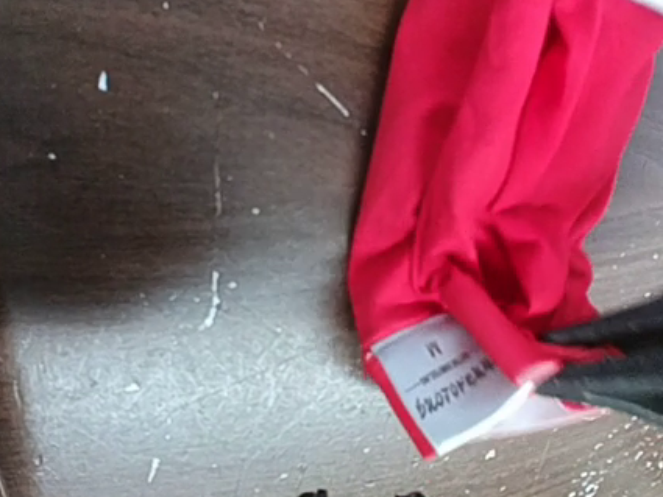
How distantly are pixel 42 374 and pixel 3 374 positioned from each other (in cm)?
1.1

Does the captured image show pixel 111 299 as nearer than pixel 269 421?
Yes

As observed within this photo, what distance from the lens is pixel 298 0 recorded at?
128mm

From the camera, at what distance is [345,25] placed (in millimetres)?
135

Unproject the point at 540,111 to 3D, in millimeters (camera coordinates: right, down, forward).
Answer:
(62, -41, 144)

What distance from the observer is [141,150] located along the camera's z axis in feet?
0.403

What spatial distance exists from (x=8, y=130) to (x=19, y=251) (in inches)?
1.18

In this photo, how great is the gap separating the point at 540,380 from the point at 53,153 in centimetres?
13.8

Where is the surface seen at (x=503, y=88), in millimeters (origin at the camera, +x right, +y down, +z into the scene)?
(45, -42, 128)

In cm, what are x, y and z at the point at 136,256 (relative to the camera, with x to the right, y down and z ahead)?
(-5.0, 0.2, 12.8)

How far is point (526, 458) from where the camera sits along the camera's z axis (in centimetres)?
21.4

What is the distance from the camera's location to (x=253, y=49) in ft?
0.417

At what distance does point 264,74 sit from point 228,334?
0.233ft

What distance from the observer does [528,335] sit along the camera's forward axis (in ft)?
0.444

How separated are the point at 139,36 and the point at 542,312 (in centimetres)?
13.0

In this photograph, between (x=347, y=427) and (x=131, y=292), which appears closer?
(x=131, y=292)

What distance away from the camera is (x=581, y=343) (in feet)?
0.431

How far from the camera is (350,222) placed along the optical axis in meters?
0.150

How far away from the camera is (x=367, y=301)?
0.483 ft

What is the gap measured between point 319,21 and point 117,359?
10.6 centimetres

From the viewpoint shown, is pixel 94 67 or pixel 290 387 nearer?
pixel 94 67
